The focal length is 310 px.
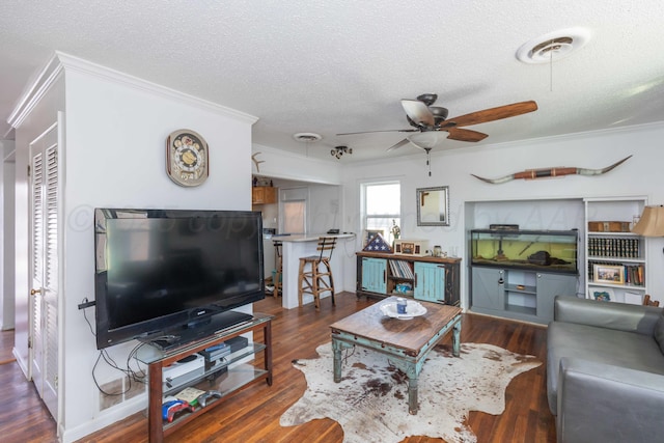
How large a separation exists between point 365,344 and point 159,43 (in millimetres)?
2415

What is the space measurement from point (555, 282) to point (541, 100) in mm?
2420

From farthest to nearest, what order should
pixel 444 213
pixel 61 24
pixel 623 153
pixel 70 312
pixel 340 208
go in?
pixel 340 208, pixel 444 213, pixel 623 153, pixel 70 312, pixel 61 24

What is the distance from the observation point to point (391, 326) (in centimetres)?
260

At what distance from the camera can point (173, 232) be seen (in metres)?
2.11

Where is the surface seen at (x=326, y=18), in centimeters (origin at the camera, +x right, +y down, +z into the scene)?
(-3, -99, 150)

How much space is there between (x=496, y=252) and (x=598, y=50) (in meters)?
3.12

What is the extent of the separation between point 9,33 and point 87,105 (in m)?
0.45

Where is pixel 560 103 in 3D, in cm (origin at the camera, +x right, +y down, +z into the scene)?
(200, -103, 270)

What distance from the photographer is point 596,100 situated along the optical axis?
2.63 m

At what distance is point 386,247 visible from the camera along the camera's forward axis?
516 centimetres

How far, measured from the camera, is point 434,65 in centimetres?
200

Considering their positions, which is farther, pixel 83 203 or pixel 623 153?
pixel 623 153

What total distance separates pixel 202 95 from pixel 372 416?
274 centimetres

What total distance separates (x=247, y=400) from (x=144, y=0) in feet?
8.39

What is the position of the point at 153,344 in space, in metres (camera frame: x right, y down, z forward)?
(-1.15, 0.79, 1.98)

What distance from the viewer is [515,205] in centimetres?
439

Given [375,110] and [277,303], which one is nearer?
[375,110]

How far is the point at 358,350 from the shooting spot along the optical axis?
3225 millimetres

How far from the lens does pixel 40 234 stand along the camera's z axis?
7.86 feet

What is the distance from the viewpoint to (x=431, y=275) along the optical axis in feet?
14.8

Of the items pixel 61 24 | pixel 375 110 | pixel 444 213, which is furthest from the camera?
pixel 444 213

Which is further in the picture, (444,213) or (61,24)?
(444,213)
